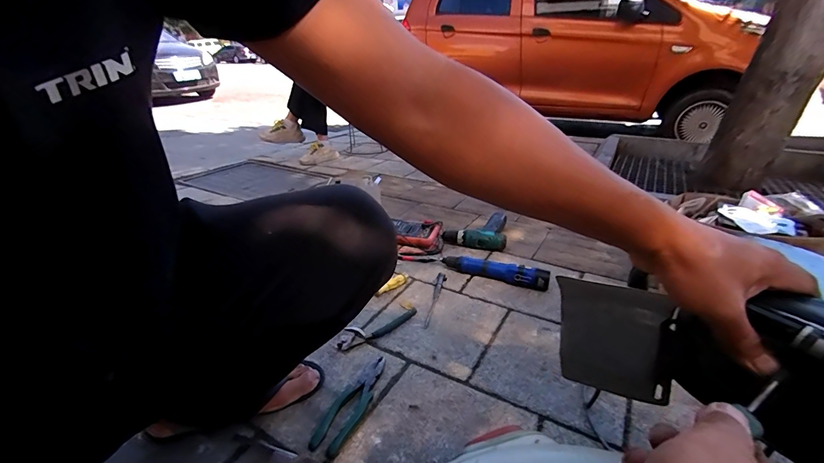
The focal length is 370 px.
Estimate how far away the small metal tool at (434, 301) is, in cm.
89.2
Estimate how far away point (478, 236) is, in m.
1.15
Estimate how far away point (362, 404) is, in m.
0.62
